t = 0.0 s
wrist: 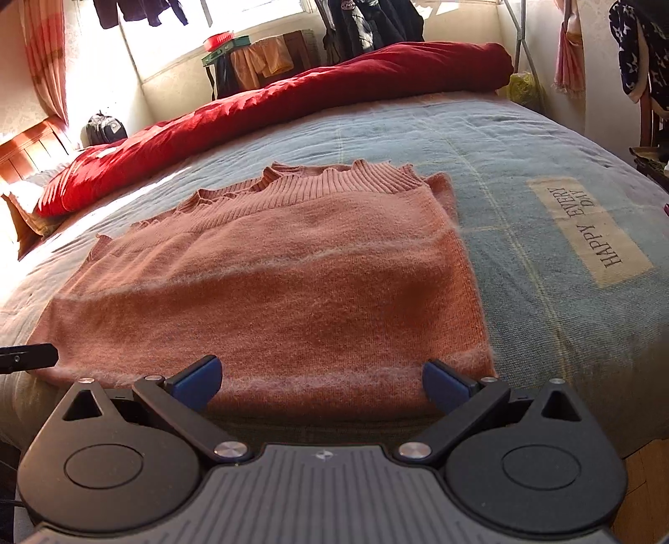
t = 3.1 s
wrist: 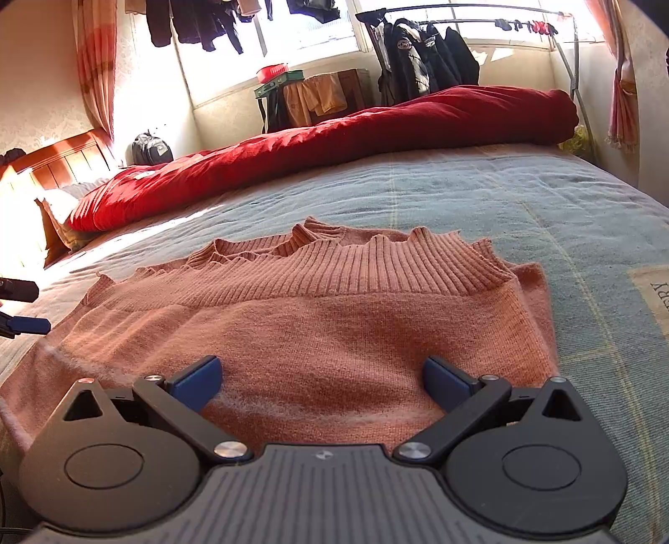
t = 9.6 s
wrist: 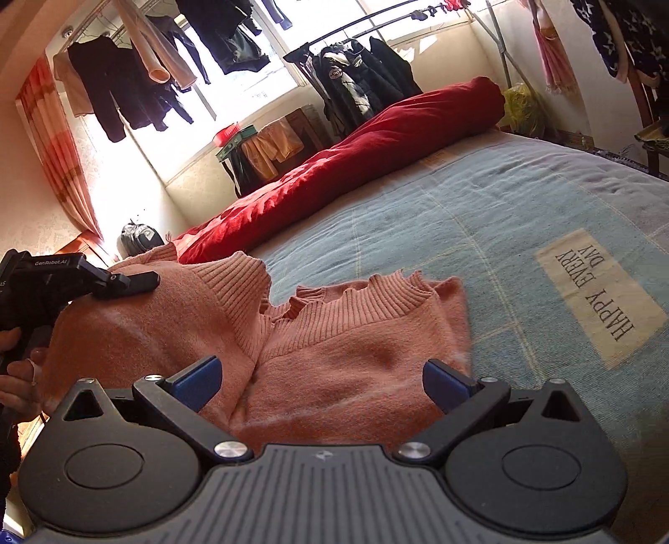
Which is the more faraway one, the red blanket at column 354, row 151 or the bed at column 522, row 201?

The red blanket, by depth.

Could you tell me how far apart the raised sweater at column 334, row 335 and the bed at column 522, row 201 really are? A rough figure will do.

It's about 0.32 m.

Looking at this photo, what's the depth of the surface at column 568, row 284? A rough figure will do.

The camera is 0.22 m from the surface at column 568, row 284.

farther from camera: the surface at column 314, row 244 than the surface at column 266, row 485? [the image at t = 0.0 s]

Yes

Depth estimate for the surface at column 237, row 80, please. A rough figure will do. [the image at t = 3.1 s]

2.11 m from the camera.

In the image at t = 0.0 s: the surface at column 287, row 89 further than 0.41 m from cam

Yes

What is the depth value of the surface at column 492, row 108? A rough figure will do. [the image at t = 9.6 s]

The surface at column 492, row 108 sits about 0.70 m away.

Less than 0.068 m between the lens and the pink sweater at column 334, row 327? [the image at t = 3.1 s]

No

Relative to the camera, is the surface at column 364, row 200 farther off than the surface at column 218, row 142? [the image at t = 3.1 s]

No

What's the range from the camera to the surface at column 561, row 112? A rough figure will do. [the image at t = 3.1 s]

Depth: 0.50 m.

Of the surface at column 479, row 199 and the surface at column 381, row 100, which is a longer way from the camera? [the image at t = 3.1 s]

It would be the surface at column 381, row 100.

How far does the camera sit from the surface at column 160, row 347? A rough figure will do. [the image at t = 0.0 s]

Approximately 0.20 m.

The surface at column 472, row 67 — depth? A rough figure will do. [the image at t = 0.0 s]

It's roughly 0.61 m from the lens.

